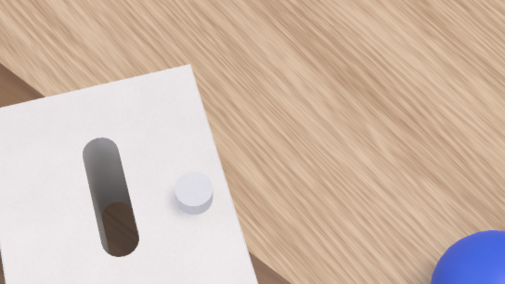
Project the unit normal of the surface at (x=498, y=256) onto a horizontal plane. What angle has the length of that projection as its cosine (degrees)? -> 67
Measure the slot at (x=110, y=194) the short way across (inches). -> 0.5
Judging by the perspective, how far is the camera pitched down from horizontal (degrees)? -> 62
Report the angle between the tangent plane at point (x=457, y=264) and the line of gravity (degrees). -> 39
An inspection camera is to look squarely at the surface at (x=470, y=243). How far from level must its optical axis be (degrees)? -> 36
